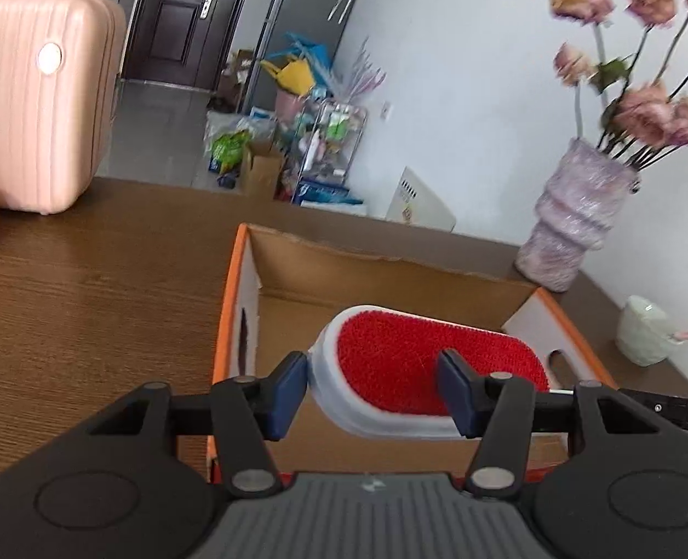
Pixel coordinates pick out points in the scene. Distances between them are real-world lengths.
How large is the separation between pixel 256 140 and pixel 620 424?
254.7cm

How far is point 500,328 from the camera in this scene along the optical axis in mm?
469

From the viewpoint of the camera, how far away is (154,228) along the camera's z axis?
16.43 inches

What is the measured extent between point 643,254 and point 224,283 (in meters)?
0.73

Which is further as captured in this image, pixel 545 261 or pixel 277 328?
pixel 545 261

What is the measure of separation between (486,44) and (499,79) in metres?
0.18

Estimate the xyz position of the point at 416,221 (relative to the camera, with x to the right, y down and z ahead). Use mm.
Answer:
(255, -206, 1434)

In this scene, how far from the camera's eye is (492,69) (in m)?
1.12

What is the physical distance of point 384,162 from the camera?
5.729 feet

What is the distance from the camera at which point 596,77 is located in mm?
405

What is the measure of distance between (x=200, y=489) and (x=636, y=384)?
597 millimetres

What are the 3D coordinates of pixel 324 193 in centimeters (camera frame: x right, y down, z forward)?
(-9.7, -40.6, 191.6)

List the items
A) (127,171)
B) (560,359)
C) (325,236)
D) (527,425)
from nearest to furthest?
(527,425), (560,359), (325,236), (127,171)

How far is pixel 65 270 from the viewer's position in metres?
0.32

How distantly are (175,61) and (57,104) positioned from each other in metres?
4.40

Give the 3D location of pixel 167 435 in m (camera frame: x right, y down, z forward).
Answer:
(-0.038, 0.034, 0.078)

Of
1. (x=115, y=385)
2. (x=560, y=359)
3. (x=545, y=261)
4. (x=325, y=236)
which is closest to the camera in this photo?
(x=115, y=385)

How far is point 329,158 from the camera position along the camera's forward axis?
81.11 inches

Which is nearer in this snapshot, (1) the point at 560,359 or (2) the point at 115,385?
(2) the point at 115,385

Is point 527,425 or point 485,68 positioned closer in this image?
point 527,425

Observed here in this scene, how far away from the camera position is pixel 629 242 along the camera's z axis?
660 millimetres

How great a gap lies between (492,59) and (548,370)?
112.3 centimetres

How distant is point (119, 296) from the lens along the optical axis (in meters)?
0.32
